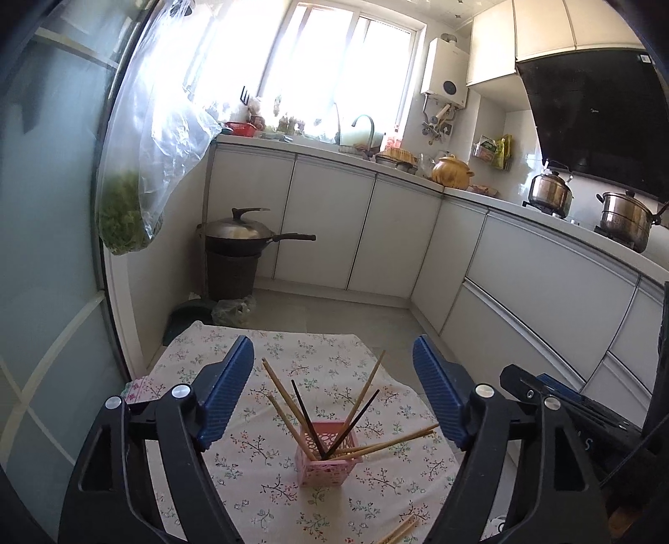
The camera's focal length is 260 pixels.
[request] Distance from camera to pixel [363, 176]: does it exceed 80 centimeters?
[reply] Yes.
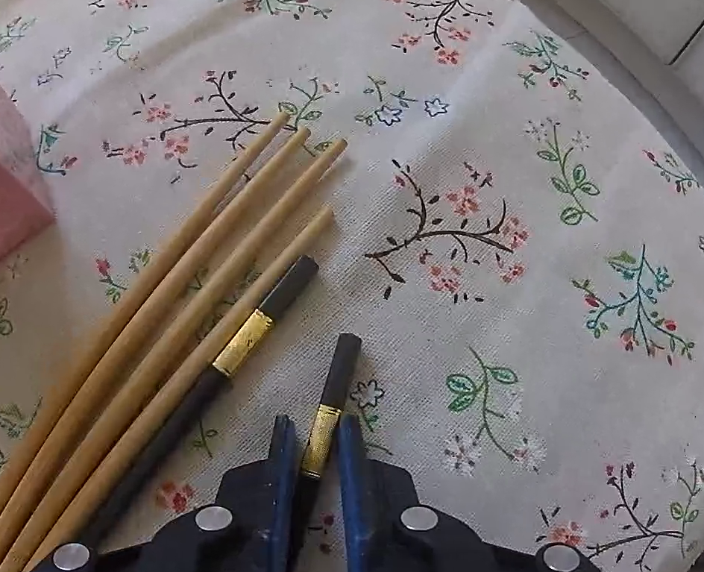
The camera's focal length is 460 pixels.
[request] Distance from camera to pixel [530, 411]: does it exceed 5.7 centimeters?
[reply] Yes.
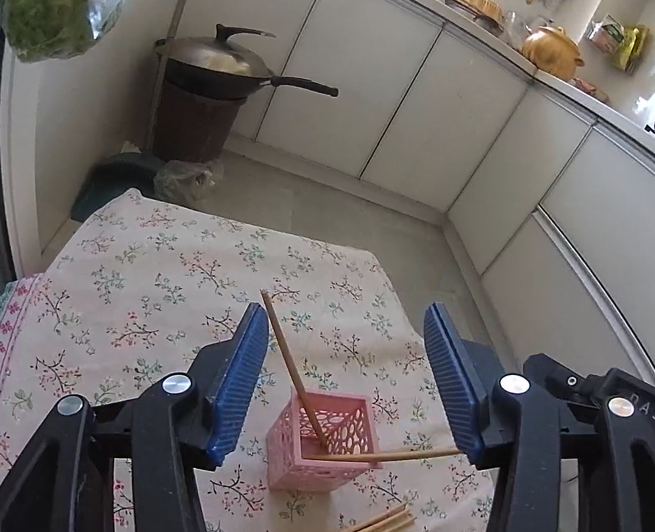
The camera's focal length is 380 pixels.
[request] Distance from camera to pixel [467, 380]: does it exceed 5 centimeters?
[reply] Yes.
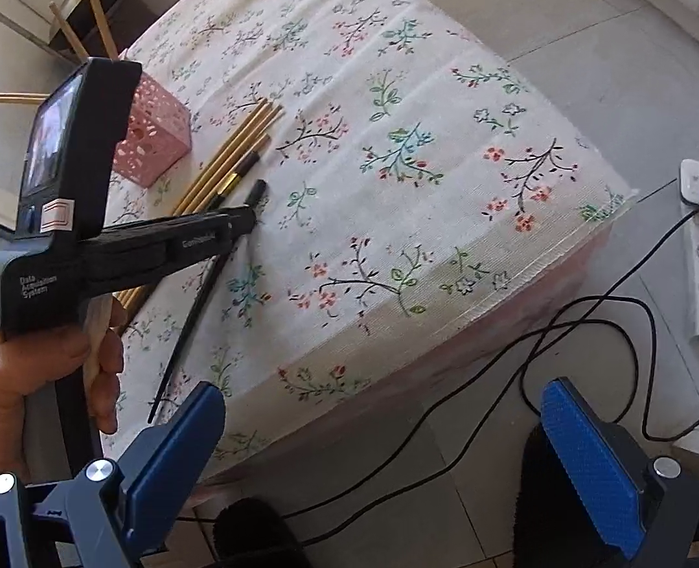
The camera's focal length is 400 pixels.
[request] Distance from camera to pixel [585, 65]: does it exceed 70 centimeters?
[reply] No.
